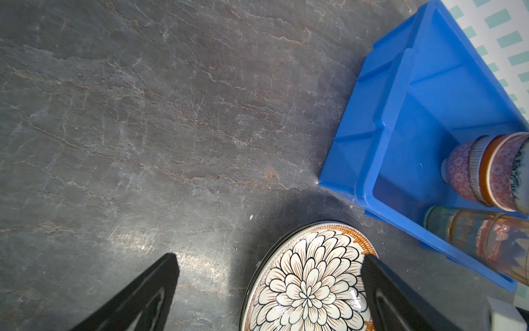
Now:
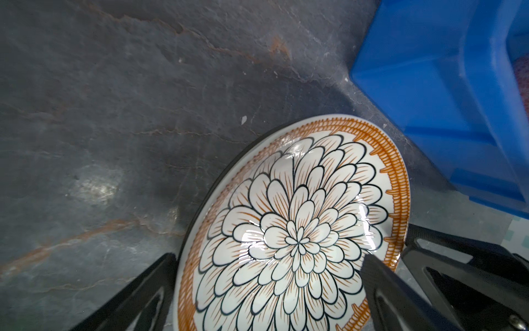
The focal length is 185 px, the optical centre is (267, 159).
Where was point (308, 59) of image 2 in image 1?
[290, 176]
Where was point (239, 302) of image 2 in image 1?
out of view
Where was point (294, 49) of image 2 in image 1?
[280, 173]
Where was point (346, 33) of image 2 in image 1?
[313, 157]
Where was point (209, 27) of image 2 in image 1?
[232, 172]
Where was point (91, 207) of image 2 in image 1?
hidden
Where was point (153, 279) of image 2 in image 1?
on the gripper
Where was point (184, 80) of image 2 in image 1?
[219, 201]
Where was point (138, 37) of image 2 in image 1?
[198, 185]
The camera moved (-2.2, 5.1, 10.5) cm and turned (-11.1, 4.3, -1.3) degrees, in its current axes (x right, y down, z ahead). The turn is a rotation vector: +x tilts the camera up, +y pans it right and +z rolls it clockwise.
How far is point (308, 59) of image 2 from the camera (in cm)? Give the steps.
In image 1: (290, 176)
Lens distortion: small, but non-square pixels can throw off triangulation
Estimated depth ≈ 15.5 cm
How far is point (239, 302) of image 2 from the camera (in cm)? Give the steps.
In image 1: out of view, so can't triangulate
Estimated depth ≈ 14.1 cm
